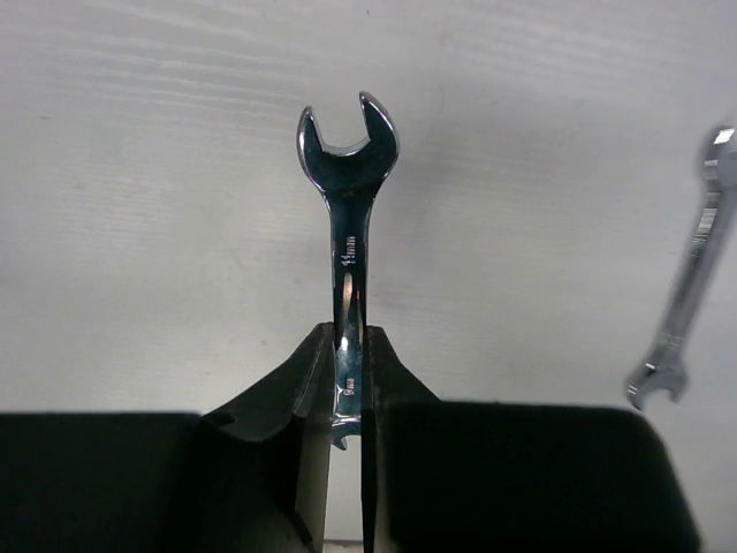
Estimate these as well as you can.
(1) Estimate how far point (313,427) lies from point (137,296) in the physical scene. Roughly is fine.
Solution: About 14 cm.
(2) Point (137,296) — depth? Roughly is fine.
Solution: About 20 cm.
(3) Could you figure out which of point (343,220) and point (534,212) is farther away?
Solution: Point (534,212).
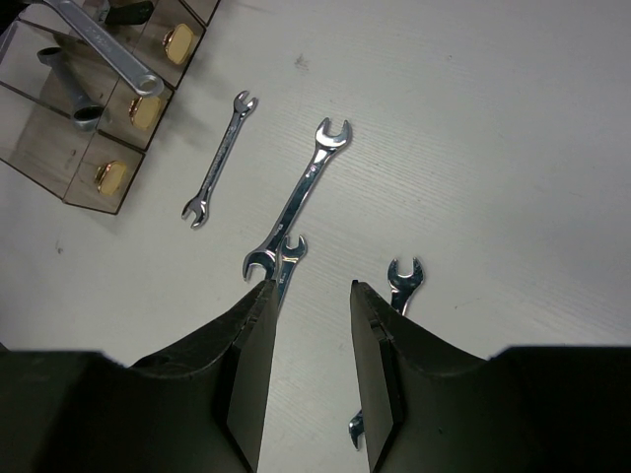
(4) Estimate how far point (523,41) lies from point (176,66) in the physical scene. Roughly is fine.
Solution: About 34 cm.
(5) Point (422,142) — depth? Roughly is fine.
Solution: About 33 cm.
(6) Could you figure out which of point (551,386) and point (523,41) is farther away?
Solution: Point (523,41).
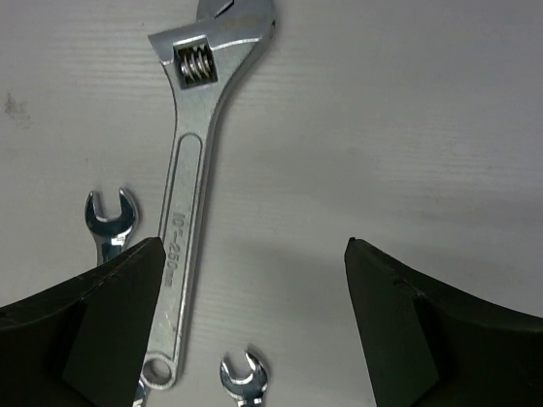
(7) Estimate how far point (324,276) lies from point (517,274) in the physical scene. Roughly is fine.
Solution: About 10 cm.
(8) Point (517,274) — depth? Roughly is fine.
Solution: About 20 cm.
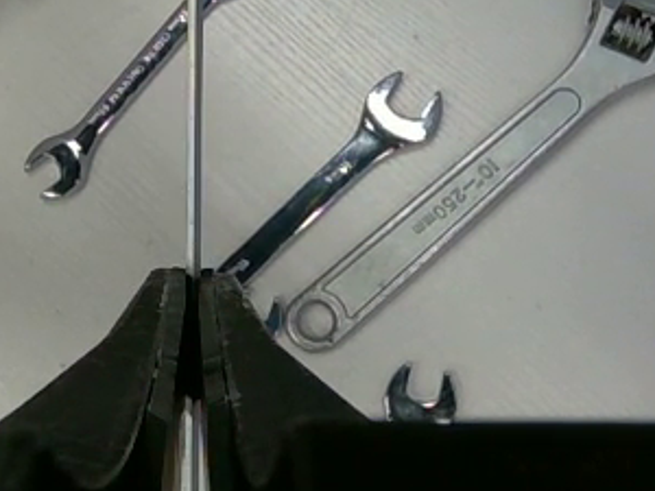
(9) Estimate how far point (258,18) lies from point (590,221) in the physical scene. Roughly is fine.
Solution: About 17 cm.
(10) Point (234,99) — depth? Roughly is fine.
Solution: About 39 cm.
